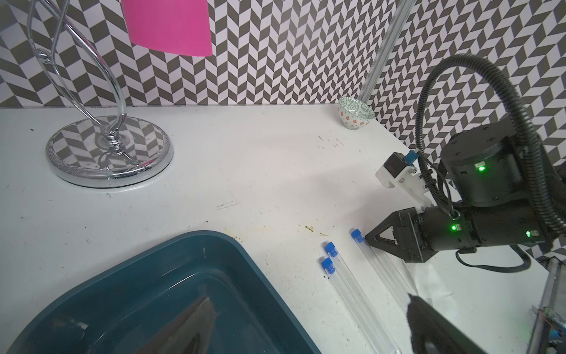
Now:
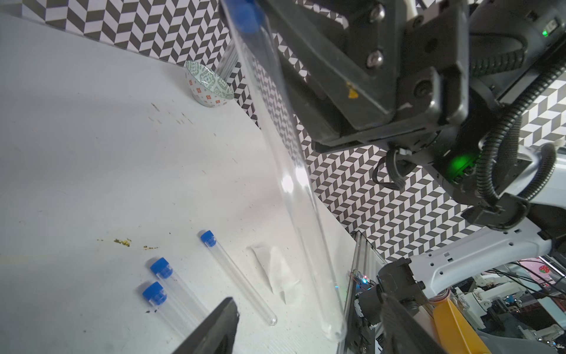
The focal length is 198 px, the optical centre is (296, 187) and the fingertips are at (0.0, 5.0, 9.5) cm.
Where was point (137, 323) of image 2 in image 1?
[319, 282]
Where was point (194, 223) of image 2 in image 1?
[348, 221]
